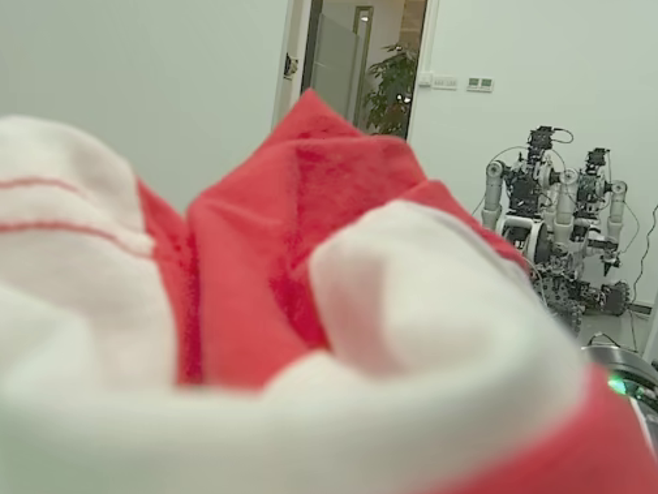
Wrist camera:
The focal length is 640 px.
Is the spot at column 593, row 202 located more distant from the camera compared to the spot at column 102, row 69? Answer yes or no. Yes
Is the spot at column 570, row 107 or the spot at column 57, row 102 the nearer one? The spot at column 57, row 102
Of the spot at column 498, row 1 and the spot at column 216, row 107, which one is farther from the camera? The spot at column 498, row 1
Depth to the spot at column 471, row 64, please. 4.23 m
